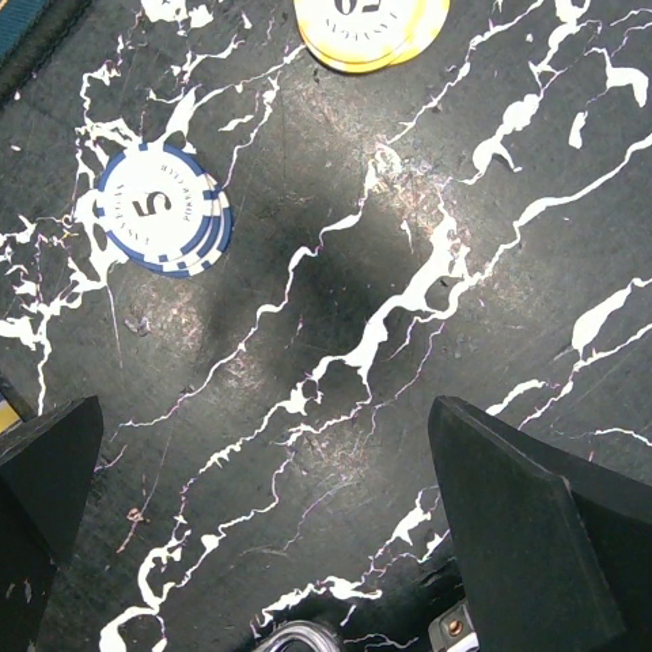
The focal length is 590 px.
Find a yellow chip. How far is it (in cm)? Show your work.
Pixel: (356, 30)
Edges: (302, 32), (412, 32)
Size in the image = 412 - 302 = 110 px
Actual size ~ 3.4 cm
Depth = focal length * actual size / size in the image = 590 * 3.4 / 110 = 18.2 cm
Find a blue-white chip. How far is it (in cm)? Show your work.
Pixel: (156, 204)
Edges: (126, 151), (184, 256)
Size in the image = sqrt((184 - 126)**2 + (256 - 151)**2) = 120 px
Actual size ~ 4.0 cm
Depth = focal length * actual size / size in the image = 590 * 4.0 / 120 = 19.7 cm
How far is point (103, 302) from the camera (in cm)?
21.9
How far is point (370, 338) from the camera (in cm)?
21.3
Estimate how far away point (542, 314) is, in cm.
20.6
